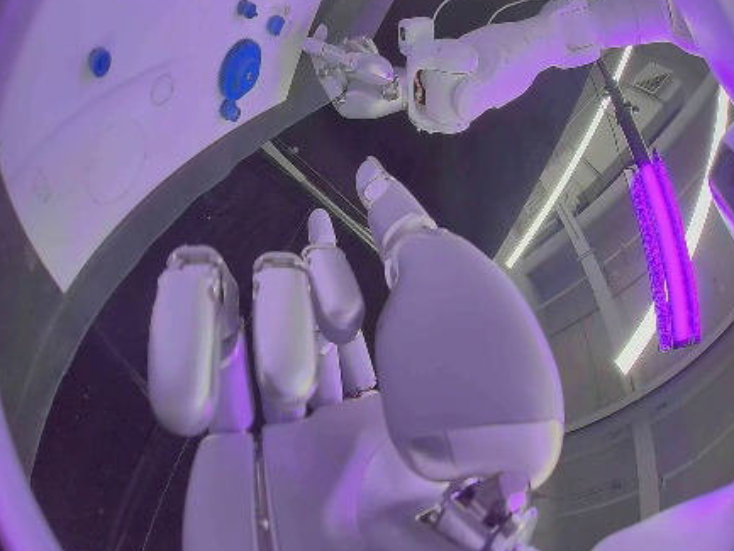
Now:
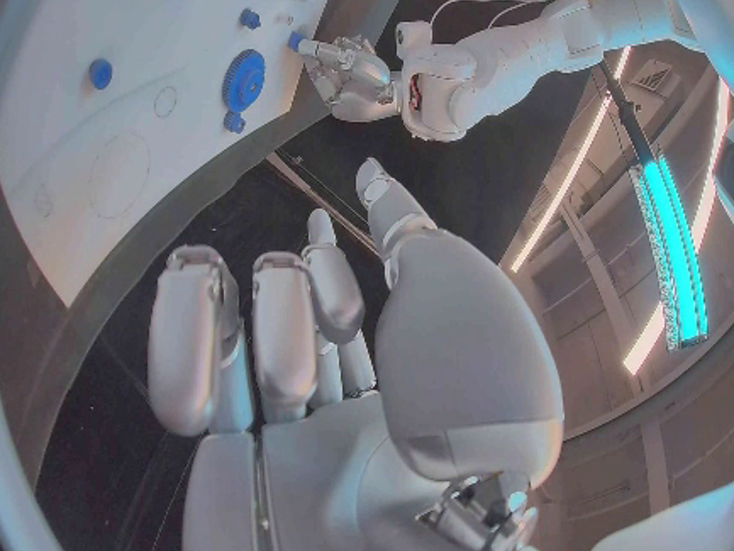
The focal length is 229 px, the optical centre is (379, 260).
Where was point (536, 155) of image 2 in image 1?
[533, 152]
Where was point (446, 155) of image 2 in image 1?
[443, 149]
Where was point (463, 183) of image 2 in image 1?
[459, 178]
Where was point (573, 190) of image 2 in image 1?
[570, 189]
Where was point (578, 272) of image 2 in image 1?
[573, 270]
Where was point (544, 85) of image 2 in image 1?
[544, 80]
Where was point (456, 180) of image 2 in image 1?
[452, 174]
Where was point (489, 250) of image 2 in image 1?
[486, 247]
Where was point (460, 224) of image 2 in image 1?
[457, 219]
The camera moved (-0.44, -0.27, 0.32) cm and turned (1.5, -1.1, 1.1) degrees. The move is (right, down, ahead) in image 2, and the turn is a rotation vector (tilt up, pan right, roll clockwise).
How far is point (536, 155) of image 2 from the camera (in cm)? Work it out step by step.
Match in image 1: (533, 152)
Lens distortion: too large to triangulate
Depth: about 106.9 cm
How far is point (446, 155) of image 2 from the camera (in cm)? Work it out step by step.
Match in image 1: (443, 149)
Lens distortion: too large to triangulate
Depth: about 109.0 cm
